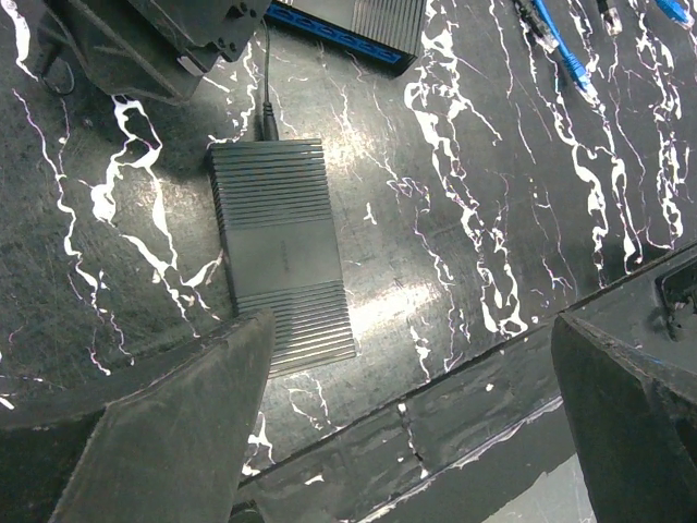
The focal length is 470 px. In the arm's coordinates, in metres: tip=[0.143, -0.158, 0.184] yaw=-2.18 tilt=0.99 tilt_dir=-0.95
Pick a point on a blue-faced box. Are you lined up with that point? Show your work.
Blue-faced box: at (347, 22)
Where the gripper would land if lowered vertically: (298, 301)
Gap right in the image ≈ 0.029 m
Gap up in the image ≈ 0.180 m
Image right, in the arm's axes = (cos(yaw), sin(yaw)) = (cos(-2.18), sin(-2.18)) = (-0.572, -0.820)
Image up, in the arm's axes = (-sin(yaw), cos(yaw)) = (0.820, -0.572)
Move = gap right × image right + gap up × image up = 0.029 × (-0.572, -0.820) + 0.180 × (0.820, -0.572) = (0.131, -0.127) m
Target = tip + move = (0.143, -0.158) + (0.131, -0.127) = (0.274, -0.285) m
Distance to move = √(0.131² + (-0.127)²) = 0.182 m
Lined up (within 0.02 m)? 0.182 ≥ 0.02, so no
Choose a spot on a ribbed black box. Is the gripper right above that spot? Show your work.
Ribbed black box: at (282, 256)
Where the gripper would land if lowered vertically: (298, 301)
Gap right in the image ≈ -0.010 m
Gap up in the image ≈ 0.027 m
Image right, in the arm's axes = (cos(yaw), sin(yaw)) = (cos(-2.18), sin(-2.18)) = (-0.572, -0.820)
Image up, in the arm's axes = (-sin(yaw), cos(yaw)) = (0.820, -0.572)
Move = gap right × image right + gap up × image up = -0.010 × (-0.572, -0.820) + 0.027 × (0.820, -0.572) = (0.028, -0.007) m
Target = tip + move = (0.143, -0.158) + (0.028, -0.007) = (0.171, -0.165) m
Distance to move = √(0.028² + (-0.007)²) = 0.029 m
Lined up (within 0.02 m)? 0.029 ≥ 0.02, so no
